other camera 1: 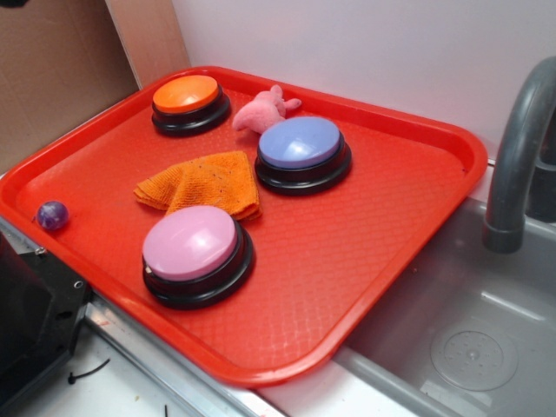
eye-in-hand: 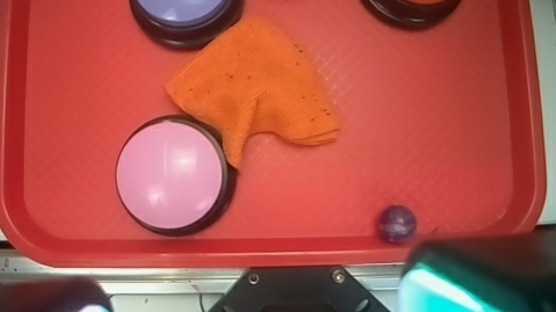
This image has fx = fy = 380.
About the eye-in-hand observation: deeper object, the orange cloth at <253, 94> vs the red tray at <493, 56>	The red tray.
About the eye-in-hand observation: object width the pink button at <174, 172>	0.073 m.
